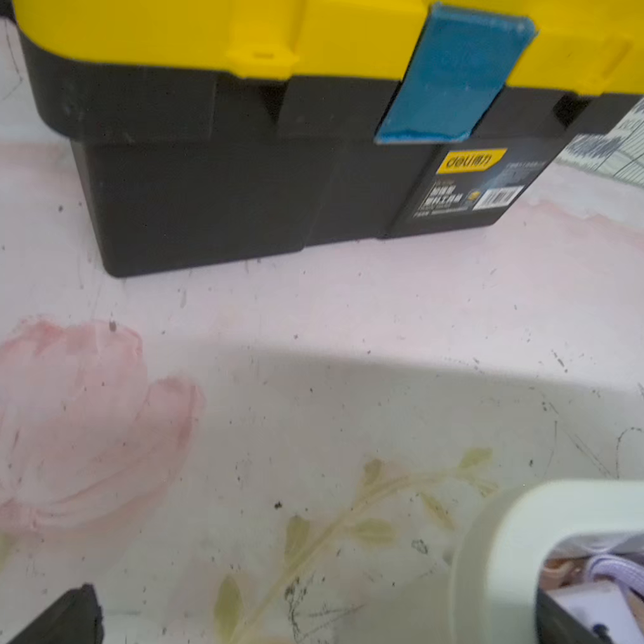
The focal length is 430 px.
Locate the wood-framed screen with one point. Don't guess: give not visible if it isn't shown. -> not visible
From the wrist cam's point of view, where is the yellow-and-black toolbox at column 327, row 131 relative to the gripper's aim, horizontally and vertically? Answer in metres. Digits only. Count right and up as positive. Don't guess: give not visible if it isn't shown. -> +0.013, +0.091
